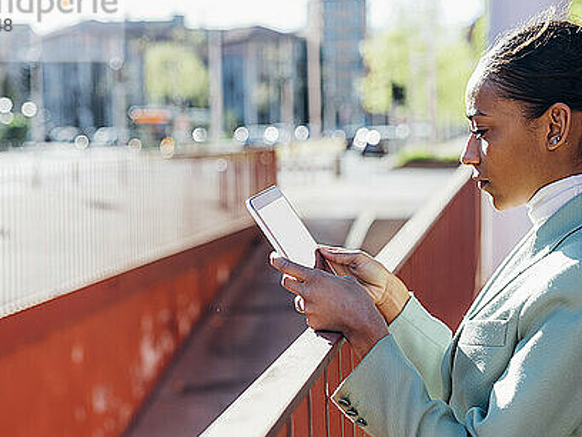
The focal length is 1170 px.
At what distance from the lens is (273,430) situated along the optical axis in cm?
180

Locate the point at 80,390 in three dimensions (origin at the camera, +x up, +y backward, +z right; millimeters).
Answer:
(-1691, -11544, -2067)

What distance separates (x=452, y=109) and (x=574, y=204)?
189 feet

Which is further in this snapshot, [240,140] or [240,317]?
[240,140]

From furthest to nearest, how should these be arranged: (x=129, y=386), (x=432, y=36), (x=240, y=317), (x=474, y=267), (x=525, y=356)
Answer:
1. (x=432, y=36)
2. (x=240, y=317)
3. (x=129, y=386)
4. (x=474, y=267)
5. (x=525, y=356)

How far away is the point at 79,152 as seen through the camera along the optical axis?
61549mm

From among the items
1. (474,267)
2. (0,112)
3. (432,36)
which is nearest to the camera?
(474,267)

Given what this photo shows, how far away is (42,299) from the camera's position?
1062 centimetres

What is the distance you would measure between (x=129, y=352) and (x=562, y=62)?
11.7 metres

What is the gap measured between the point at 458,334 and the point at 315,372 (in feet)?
1.34

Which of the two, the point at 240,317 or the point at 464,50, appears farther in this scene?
the point at 464,50

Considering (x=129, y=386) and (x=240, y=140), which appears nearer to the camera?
(x=129, y=386)

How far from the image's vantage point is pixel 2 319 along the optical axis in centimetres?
972

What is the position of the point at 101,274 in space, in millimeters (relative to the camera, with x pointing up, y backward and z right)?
(-586, -12212, -1961)

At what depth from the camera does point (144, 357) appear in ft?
45.0

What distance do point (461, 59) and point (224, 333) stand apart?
140 feet

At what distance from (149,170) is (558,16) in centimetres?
1252

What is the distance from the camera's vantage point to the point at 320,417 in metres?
2.39

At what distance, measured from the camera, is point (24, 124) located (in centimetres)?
5910

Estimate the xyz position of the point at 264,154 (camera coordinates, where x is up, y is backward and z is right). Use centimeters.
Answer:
(105, -1948, -44)

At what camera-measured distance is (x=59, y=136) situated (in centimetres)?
7920

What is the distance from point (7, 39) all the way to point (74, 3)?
64668mm

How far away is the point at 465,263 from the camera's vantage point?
8.79 m
